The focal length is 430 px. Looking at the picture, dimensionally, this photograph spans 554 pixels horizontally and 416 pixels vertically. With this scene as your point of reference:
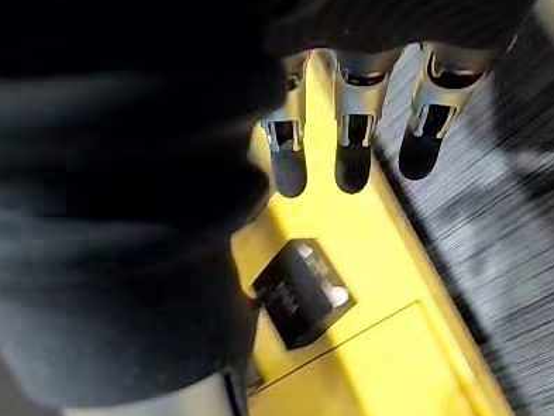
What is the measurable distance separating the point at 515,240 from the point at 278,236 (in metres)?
0.341

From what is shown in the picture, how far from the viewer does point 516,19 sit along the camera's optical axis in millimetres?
77

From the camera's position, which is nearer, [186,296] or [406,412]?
[186,296]

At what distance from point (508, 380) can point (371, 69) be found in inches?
23.96

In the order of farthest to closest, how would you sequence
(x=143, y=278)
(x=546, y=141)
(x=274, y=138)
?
(x=546, y=141) → (x=274, y=138) → (x=143, y=278)

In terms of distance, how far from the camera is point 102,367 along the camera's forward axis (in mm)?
62

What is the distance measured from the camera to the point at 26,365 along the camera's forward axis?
0.063 m

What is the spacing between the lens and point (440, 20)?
75mm

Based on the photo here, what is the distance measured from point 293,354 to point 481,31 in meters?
0.563

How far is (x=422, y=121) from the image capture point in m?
0.152

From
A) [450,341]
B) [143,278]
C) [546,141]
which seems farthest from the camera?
[546,141]

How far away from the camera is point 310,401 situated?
56.4 centimetres

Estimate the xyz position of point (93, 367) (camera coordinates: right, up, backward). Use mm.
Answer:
(-26, -23, -62)

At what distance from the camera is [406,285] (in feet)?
1.581

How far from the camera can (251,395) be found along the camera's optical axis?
2.121 feet

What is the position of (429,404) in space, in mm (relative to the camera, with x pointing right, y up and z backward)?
(173, -223, -451)

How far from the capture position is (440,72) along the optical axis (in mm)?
124

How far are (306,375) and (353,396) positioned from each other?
78mm

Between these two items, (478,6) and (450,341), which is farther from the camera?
(450,341)

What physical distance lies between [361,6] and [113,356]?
2.54 inches

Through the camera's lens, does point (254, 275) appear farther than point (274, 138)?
Yes

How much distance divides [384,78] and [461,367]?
0.395 m

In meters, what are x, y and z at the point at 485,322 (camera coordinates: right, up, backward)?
(0.314, -0.171, -0.601)
